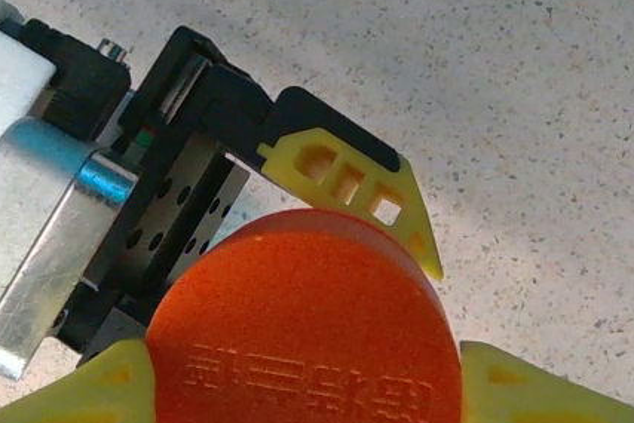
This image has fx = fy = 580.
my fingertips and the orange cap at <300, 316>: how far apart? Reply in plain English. About 0.7 inches from the orange cap at <300, 316>.
